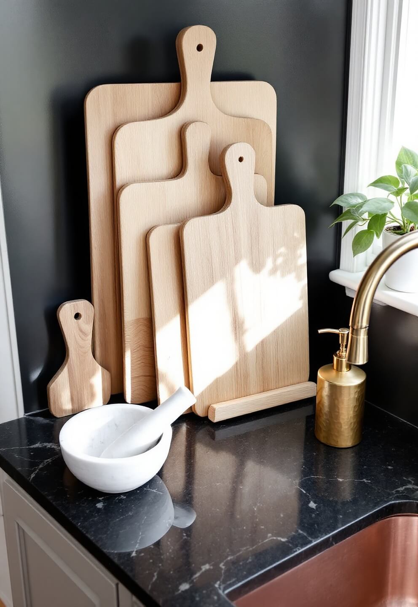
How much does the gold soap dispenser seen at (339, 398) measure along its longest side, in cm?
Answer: Roughly 18 centimeters
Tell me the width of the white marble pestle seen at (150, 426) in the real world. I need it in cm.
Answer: Roughly 4 centimeters
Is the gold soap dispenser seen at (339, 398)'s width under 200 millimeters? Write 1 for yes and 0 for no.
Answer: 1
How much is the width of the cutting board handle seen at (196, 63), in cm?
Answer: Roughly 5 centimeters
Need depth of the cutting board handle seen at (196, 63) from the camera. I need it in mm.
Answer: Roughly 1469 millimeters
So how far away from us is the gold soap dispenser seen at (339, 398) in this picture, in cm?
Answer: Roughly 145 centimeters
